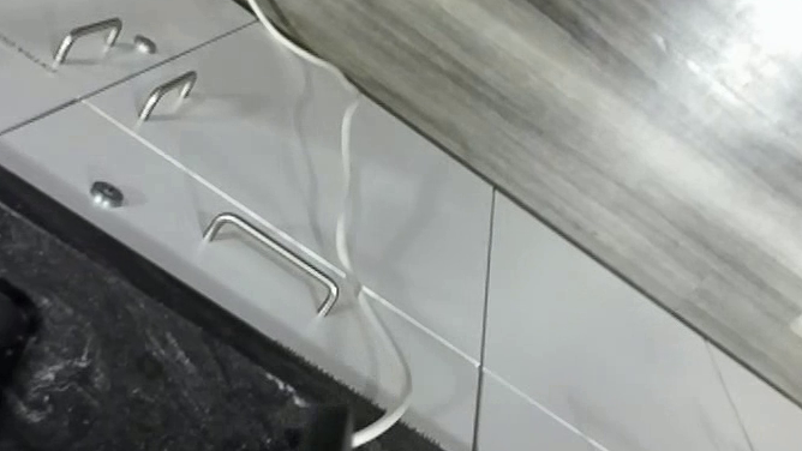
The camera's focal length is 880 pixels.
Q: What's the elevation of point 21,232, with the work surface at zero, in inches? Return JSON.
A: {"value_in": 0.0}
